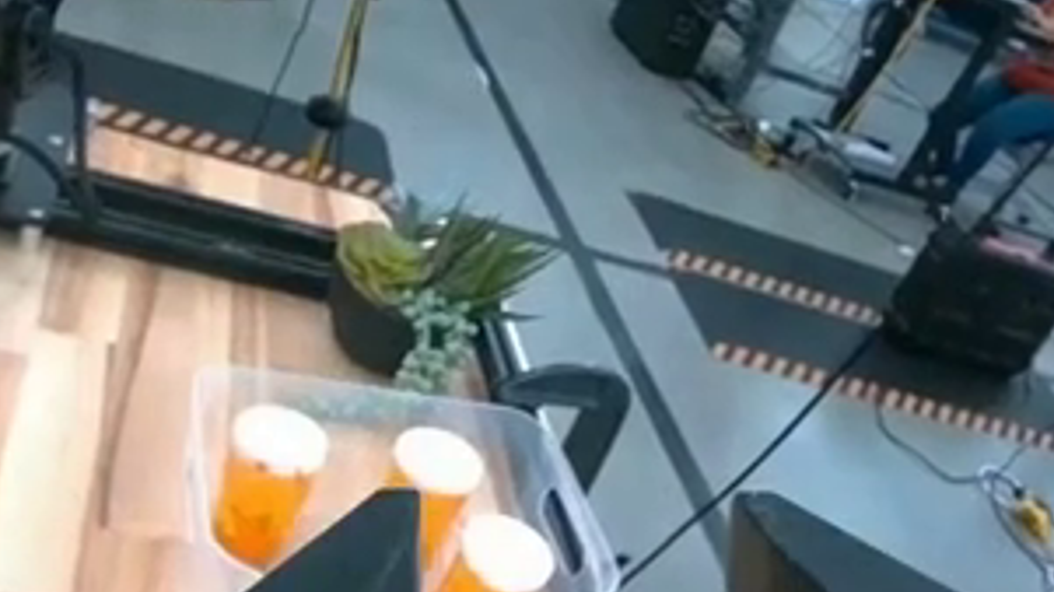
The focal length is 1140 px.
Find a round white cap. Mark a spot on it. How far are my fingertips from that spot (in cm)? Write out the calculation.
Where the fingertips would meet: pixel (591, 534), depth ~ 10.9 cm
Round white cap: pixel (502, 548), depth ~ 53.9 cm
Ahead = object depth - fingertip depth = 53.9 - 10.9 = 43.0 cm
Right of the fingertips ~ 0.0 cm
Down from the fingertips ~ 8.0 cm
Distance = sqrt(ahead**2 + right**2 + down**2) = sqrt(43.0**2 + 0.0**2 + 8.0**2) = 43.7 cm
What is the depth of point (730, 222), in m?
3.985
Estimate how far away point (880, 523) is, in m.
2.678
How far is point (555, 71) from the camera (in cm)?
466.2
